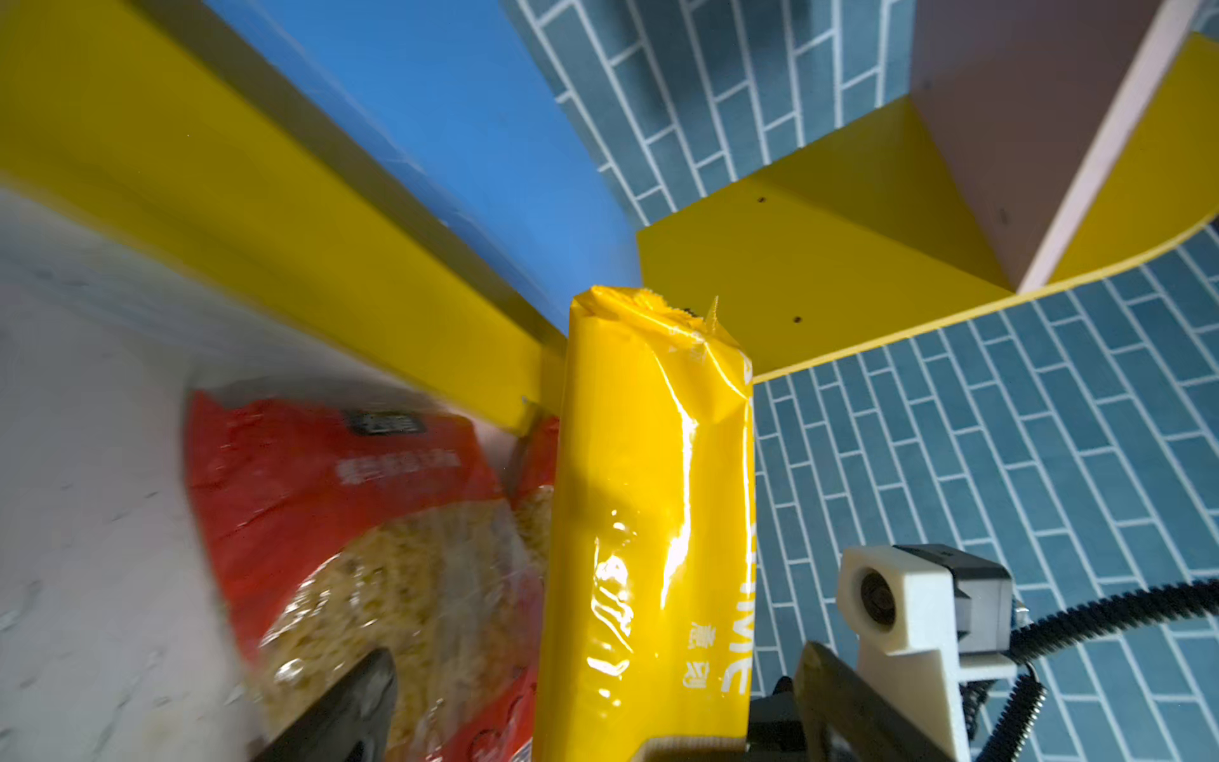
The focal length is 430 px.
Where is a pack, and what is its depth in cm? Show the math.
Pixel: (646, 493)
Endpoints: (551, 522), (755, 538)
Size in the image = √((755 − 551)² + (538 − 522)²) = 205 px
Real size ≈ 6.0 cm
Distance from the camera = focal length × real size / size in the image = 430 × 6.0 / 205 = 12.6 cm
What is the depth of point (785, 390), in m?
0.836
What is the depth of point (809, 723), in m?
0.085
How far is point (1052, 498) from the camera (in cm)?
60.7
